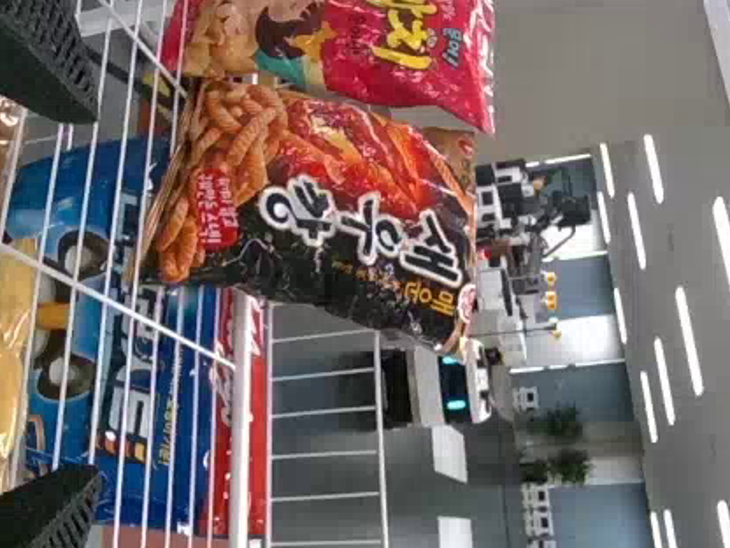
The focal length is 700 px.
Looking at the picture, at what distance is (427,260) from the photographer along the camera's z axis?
0.426 m

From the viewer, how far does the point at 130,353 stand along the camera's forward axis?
1.455 feet

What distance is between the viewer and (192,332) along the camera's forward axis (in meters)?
0.466

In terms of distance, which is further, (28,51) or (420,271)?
(420,271)

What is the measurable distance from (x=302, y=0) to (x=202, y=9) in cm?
6.7

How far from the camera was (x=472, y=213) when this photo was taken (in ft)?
1.541

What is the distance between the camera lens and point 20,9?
11.9 cm

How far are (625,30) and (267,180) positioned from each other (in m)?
1.764

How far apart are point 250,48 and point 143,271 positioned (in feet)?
0.564

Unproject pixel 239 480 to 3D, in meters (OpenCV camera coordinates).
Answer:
(-0.080, 0.132, 0.437)

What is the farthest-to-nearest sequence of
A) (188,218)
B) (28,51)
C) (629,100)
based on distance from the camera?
(629,100)
(188,218)
(28,51)

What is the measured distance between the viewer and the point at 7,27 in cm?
11.7

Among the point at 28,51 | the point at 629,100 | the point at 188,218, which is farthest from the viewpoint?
the point at 629,100

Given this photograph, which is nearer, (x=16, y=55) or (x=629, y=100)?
(x=16, y=55)

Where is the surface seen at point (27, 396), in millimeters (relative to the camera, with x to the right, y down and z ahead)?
(-190, 69, 388)

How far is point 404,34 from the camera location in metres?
0.475

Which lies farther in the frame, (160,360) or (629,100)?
(629,100)

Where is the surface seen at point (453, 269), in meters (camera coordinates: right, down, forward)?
(0.056, -0.003, 0.434)

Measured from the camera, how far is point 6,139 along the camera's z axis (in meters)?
0.462

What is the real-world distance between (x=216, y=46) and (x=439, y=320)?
231 mm

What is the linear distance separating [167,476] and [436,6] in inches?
14.56

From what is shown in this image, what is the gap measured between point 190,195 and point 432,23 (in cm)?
21.6

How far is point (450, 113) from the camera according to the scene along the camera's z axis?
0.486 metres
